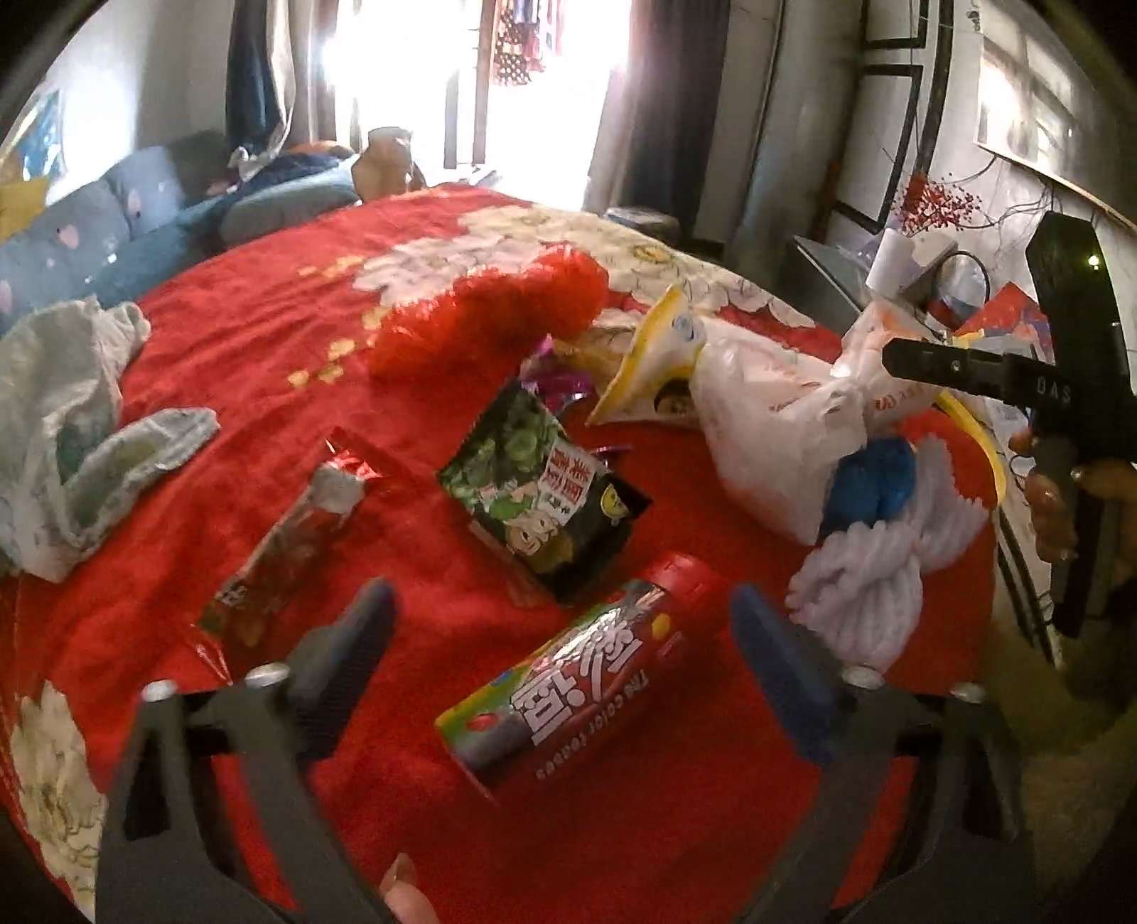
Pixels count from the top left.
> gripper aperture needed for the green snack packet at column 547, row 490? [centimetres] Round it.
I'd say 4 centimetres.
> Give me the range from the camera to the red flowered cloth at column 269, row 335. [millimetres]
The camera is 243 millimetres from the red flowered cloth at column 269, row 335.
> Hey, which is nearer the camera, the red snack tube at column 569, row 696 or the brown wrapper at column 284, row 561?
Going with the red snack tube.
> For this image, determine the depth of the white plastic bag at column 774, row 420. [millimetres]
About 141 millimetres.
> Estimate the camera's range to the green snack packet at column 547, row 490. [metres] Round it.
It's about 0.15 metres away.
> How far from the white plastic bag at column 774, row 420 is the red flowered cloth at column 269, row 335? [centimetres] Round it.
I'd say 31 centimetres.
